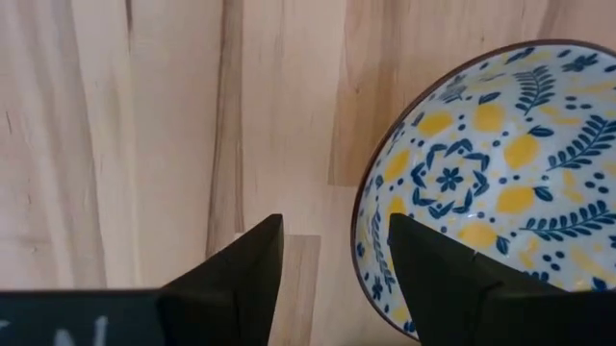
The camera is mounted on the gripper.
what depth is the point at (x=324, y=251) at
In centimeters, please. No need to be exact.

17 cm

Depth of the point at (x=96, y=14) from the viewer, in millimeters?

128 mm

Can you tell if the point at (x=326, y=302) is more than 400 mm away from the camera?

no

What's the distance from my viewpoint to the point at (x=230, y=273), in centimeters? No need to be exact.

6 cm

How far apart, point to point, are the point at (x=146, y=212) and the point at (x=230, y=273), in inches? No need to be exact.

4 in

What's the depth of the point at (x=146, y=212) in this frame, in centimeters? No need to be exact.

16 cm

